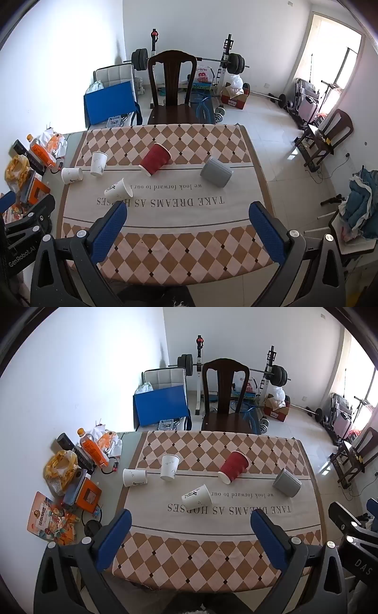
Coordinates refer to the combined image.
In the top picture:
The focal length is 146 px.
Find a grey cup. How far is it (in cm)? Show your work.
Location: (216, 172)
Edges: (204, 165), (228, 181)
Apparent size = √((228 − 204)² + (181 − 165)²) = 29 px
Actual size ≈ 10.3 cm
Distance = focal length × actual size ÷ apparent size = 146 × 10.3 ÷ 29 = 51.9 cm
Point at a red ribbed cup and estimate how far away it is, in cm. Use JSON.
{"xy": [155, 159], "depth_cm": 52.9}
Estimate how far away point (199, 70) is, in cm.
177.2
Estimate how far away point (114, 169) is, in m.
0.565
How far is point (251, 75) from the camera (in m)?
2.134
